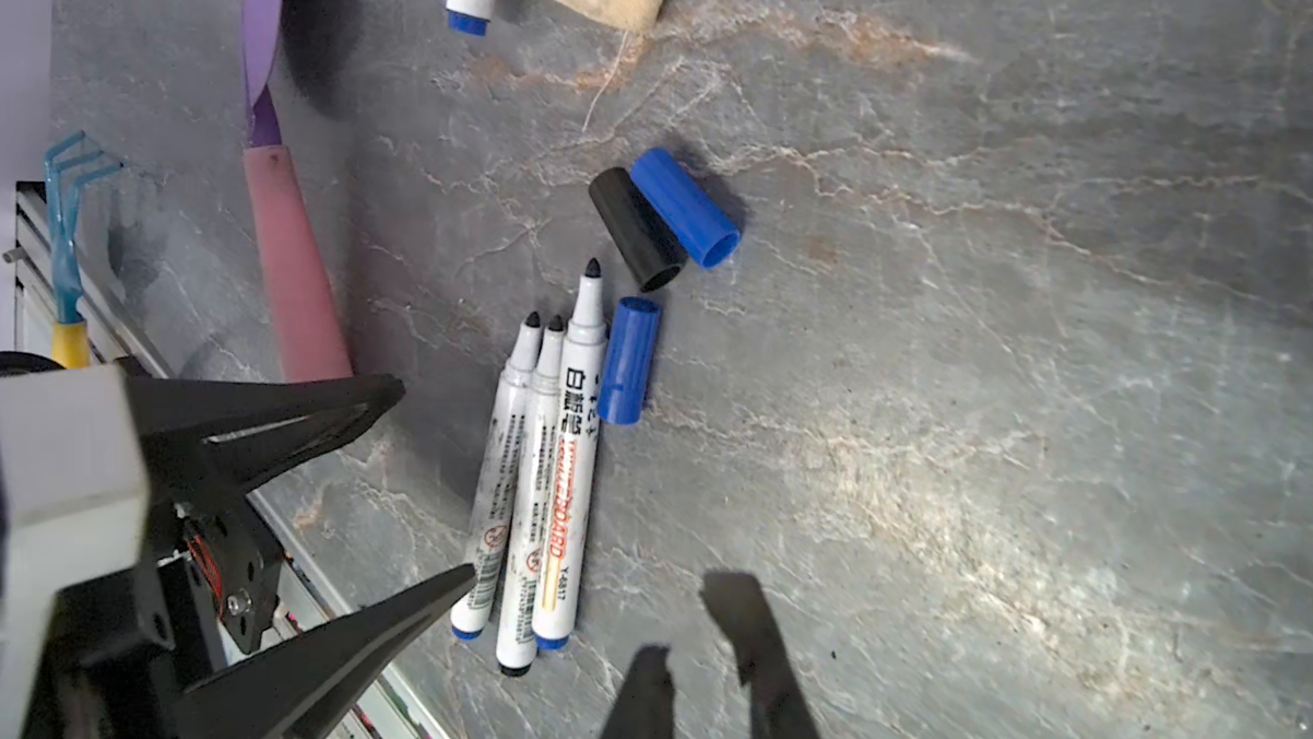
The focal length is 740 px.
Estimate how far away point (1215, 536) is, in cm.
14.6
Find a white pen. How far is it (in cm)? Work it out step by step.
Position in the image: (588, 320)
Endpoints: (553, 649), (595, 259)
Apparent span = √((595 − 553)² + (649 − 259)²) = 392 px
Real span ≈ 12.3 cm
Depth = focal length × real span / apparent span = 740 × 12.3 / 392 = 23.2 cm
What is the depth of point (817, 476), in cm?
19.5
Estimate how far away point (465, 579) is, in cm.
23.2
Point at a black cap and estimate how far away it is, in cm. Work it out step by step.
Position in the image: (646, 243)
Endpoints: (605, 171), (668, 281)
Apparent span = √((668 − 605)² + (281 − 171)²) = 127 px
Real span ≈ 3.6 cm
Depth = focal length × real span / apparent span = 740 × 3.6 / 127 = 21.0 cm
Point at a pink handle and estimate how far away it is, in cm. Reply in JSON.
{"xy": [296, 283], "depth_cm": 29.9}
